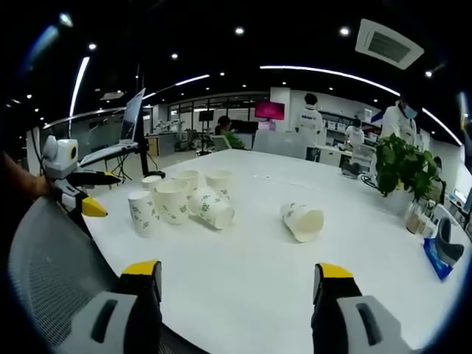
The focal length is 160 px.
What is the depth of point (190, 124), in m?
5.267
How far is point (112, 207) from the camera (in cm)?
36.5
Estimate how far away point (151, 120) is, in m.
4.824
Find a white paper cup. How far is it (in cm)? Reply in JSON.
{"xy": [207, 204], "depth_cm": 31.4}
